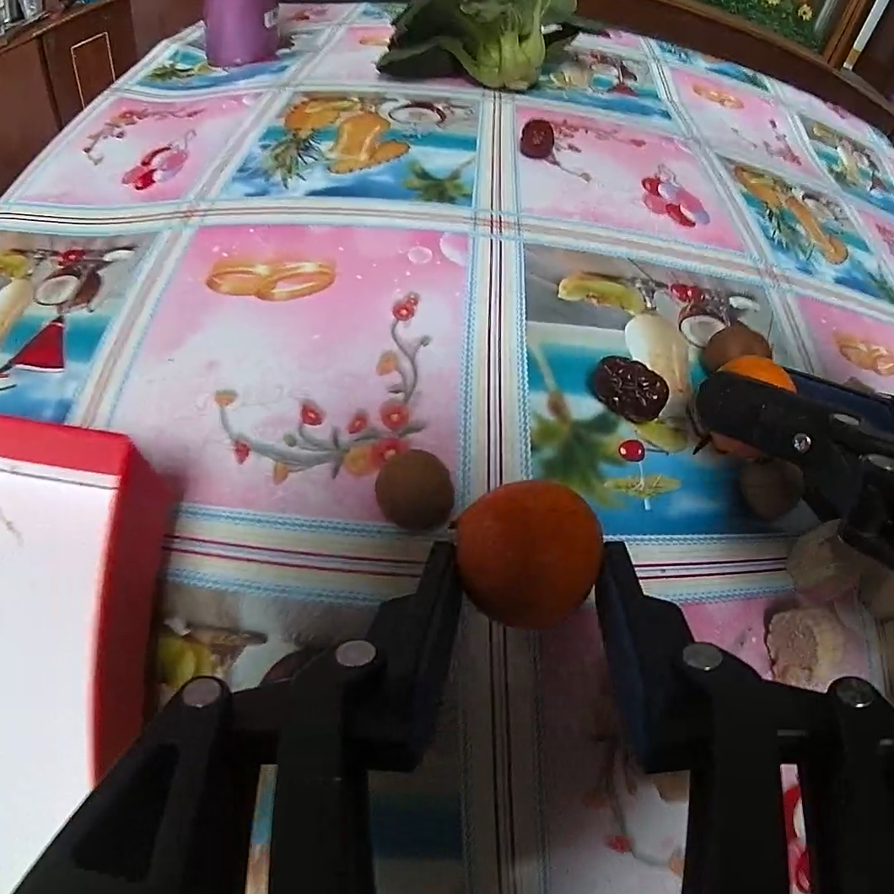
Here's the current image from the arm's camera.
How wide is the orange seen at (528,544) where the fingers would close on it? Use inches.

1.2 in

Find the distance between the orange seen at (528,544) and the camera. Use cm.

10.3 cm

